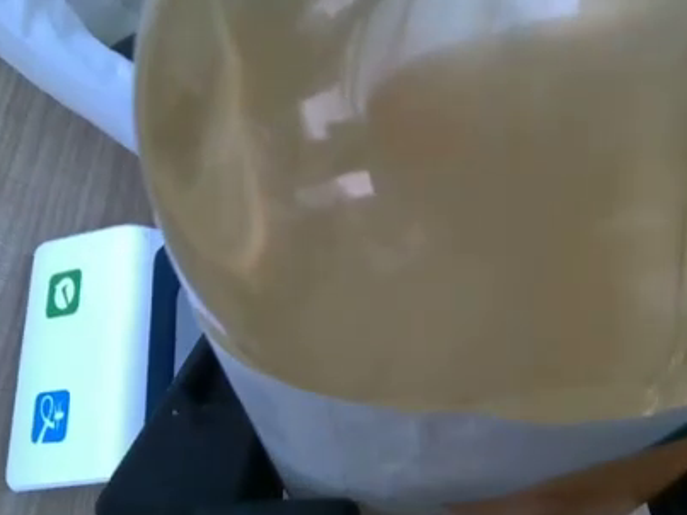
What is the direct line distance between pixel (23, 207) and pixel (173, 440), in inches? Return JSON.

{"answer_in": 8.2}

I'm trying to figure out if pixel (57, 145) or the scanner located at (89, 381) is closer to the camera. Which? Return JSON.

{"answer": "scanner located at (89, 381)"}

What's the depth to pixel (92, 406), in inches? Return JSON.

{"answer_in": 8.1}

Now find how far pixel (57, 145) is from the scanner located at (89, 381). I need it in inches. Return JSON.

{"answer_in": 4.7}

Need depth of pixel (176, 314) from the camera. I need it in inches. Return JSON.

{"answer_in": 9.1}

